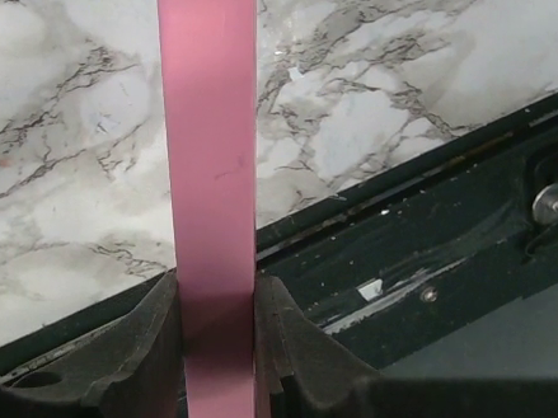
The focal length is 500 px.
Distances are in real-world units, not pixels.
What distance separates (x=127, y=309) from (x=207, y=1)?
212mm

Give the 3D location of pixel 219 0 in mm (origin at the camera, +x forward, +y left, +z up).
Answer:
(102, 12, 43)

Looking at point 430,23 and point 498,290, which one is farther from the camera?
point 498,290

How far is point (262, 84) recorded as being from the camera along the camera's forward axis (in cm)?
24.4

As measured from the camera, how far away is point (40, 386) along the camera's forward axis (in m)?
0.066

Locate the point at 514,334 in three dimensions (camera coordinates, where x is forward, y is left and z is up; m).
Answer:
(0.389, -0.180, -0.097)

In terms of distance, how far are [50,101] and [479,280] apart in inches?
11.45

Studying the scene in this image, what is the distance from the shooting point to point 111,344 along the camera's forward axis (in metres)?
0.088

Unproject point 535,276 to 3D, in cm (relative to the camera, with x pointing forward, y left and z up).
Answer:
(36.7, -18.4, -4.9)

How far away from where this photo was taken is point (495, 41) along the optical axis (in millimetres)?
277

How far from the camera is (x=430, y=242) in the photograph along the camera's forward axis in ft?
1.062

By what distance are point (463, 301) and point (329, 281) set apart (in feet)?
0.353

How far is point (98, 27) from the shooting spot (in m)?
0.210

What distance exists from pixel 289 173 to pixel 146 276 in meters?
0.095

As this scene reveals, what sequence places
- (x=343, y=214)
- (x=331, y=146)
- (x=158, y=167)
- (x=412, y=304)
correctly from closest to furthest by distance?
1. (x=158, y=167)
2. (x=331, y=146)
3. (x=343, y=214)
4. (x=412, y=304)

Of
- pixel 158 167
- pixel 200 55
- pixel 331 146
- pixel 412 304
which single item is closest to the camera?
pixel 200 55

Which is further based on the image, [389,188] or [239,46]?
[389,188]

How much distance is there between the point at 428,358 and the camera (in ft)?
1.215

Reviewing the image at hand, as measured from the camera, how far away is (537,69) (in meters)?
0.294

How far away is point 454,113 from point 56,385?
268 millimetres

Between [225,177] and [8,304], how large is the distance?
192 millimetres

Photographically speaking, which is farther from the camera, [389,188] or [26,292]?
[389,188]

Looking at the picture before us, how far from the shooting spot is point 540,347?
408 mm
